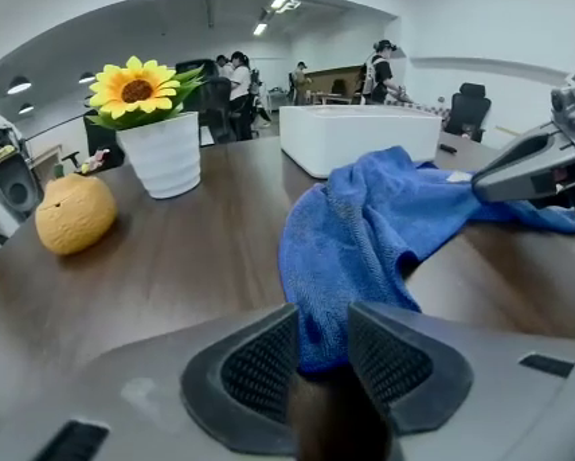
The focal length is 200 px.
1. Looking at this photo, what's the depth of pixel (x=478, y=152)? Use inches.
14.1 inches.
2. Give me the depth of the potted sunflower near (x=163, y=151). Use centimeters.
21.5 centimeters.
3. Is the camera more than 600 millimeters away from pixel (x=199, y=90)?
Yes.
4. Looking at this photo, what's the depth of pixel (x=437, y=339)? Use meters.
0.059 meters.
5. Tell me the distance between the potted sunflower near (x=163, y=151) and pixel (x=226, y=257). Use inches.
6.2 inches.
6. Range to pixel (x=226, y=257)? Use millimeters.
166 millimeters.
